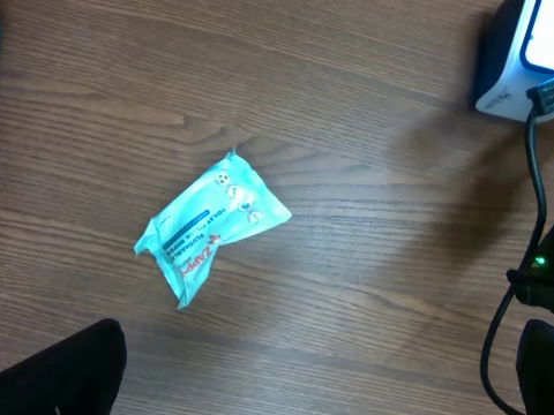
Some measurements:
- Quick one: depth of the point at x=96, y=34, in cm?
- 36.7 centimeters
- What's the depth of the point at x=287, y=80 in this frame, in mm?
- 376 millimeters
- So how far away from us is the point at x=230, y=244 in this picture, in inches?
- 14.1 inches
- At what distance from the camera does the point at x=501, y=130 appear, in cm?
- 38.9 centimeters
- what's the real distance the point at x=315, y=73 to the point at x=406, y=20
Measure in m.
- 0.121 meters
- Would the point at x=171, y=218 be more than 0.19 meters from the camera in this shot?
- Yes
